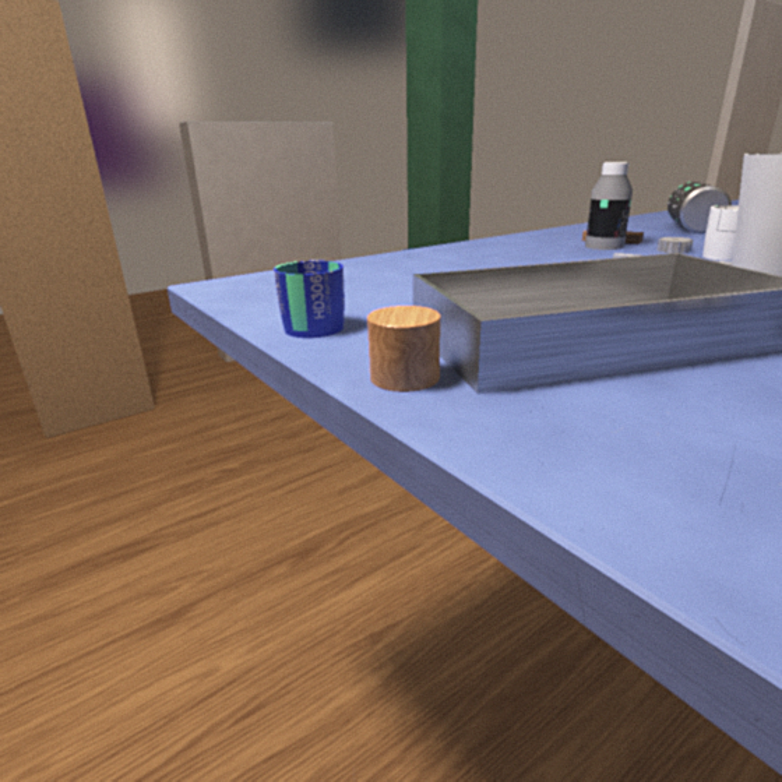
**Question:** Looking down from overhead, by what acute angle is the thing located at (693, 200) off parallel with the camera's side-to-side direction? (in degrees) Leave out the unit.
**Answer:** 73

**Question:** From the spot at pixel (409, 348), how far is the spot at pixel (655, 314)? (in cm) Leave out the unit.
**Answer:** 14

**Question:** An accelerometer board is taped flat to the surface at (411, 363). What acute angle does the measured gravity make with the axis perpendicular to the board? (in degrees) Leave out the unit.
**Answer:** 90

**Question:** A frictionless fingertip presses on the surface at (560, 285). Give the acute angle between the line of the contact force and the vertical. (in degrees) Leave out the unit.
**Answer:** 90

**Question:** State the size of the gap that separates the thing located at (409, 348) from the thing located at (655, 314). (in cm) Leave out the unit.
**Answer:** 1

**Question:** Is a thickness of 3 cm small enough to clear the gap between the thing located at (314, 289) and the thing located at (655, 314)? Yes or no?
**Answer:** Yes.

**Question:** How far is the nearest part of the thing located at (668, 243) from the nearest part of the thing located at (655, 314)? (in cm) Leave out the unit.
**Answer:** 25

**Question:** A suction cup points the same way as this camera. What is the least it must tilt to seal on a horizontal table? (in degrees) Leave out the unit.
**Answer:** 65

